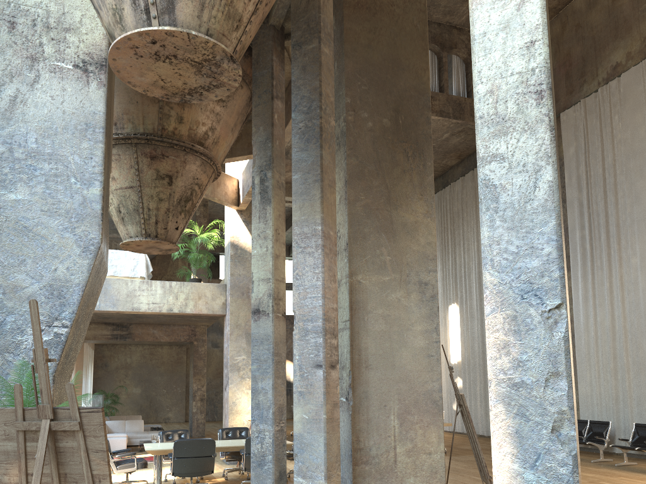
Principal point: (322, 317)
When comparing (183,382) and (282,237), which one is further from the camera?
(183,382)

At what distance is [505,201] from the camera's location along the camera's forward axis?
2.39 meters

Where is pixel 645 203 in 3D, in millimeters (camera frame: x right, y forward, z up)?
(6998, 12048, 2459)

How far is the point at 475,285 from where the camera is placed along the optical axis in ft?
58.7

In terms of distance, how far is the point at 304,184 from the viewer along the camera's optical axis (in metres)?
5.16

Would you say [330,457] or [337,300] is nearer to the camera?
[330,457]

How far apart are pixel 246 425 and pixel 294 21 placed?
8.67 m

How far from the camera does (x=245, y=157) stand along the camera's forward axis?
9.81 meters

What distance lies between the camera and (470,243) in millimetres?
18274

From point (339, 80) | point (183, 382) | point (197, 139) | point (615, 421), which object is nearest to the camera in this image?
point (339, 80)

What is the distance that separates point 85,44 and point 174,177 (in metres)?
2.54

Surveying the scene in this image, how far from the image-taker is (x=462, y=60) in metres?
15.8

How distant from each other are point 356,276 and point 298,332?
48.0 inches

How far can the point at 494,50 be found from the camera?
2482 mm

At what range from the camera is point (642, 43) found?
12426mm

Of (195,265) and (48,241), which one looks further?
(195,265)

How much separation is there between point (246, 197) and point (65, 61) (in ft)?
22.7

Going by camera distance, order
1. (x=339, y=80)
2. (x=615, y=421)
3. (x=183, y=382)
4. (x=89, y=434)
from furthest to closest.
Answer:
(x=183, y=382)
(x=615, y=421)
(x=339, y=80)
(x=89, y=434)

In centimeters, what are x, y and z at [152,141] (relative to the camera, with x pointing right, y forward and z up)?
(-223, 725, 230)

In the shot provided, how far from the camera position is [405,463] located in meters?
5.84

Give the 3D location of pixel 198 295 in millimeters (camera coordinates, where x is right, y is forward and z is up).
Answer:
(-2821, 12553, 476)

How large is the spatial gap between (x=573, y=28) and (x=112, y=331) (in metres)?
16.2

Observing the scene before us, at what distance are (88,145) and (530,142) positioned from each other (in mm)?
4046
